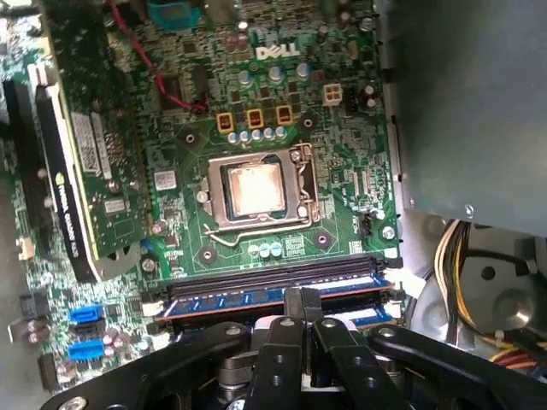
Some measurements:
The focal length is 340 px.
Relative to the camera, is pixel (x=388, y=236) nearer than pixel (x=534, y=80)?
No.

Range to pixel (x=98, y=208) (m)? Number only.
0.153

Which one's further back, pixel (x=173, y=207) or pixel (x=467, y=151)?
pixel (x=173, y=207)

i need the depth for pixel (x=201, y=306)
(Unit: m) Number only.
0.199

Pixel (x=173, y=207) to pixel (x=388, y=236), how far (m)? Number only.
0.140

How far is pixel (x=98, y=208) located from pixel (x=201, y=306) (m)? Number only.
0.082

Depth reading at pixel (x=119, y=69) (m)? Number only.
0.199

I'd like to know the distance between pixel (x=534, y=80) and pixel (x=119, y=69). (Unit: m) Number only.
0.202

